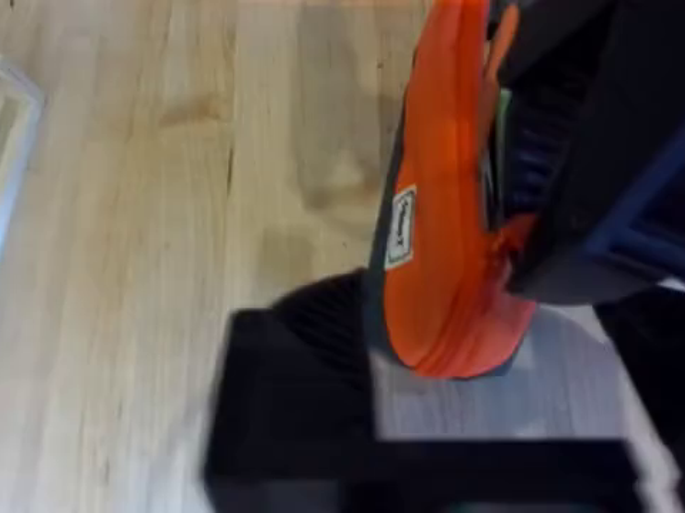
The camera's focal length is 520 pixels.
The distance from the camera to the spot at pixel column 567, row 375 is 267 mm.
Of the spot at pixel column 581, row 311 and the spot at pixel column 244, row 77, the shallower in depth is the spot at pixel column 581, row 311.
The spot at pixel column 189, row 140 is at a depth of 328 mm.
